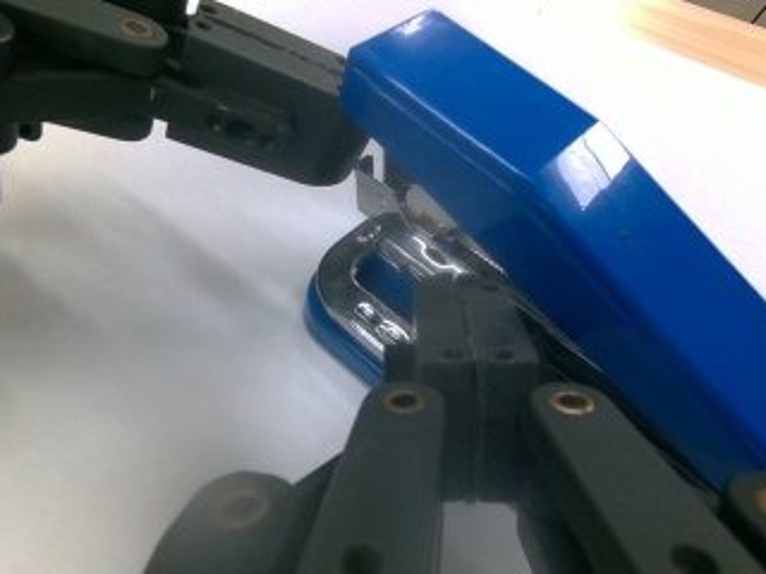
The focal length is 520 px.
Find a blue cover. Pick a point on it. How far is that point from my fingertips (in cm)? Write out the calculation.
Where the fingertips would meet: at (449, 316), depth ≈ 11.2 cm
Blue cover: at (515, 161), depth ≈ 8.3 cm
Forward = object depth - fingertip depth = 8.3 - 11.2 = -2.9 cm
Right of the fingertips ≈ 0.8 cm
Down from the fingertips ≈ -2.7 cm
Distance = sqrt(forward^2 + right^2 + down^2) = sqrt((-2.9)^2 + 0.8^2 + (-2.7)^2) = 4.0 cm
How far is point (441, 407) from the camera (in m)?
0.07
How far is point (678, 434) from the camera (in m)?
0.07
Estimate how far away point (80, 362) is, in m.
0.13
